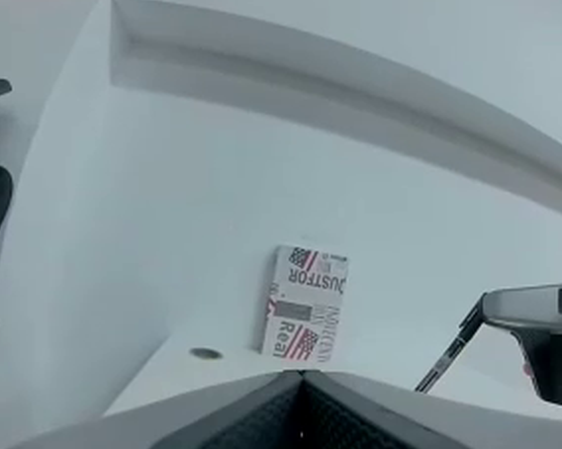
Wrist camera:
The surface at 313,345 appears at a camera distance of 26 inches.
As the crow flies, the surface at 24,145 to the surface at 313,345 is 29 inches.
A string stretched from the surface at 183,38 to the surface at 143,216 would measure 19 inches.
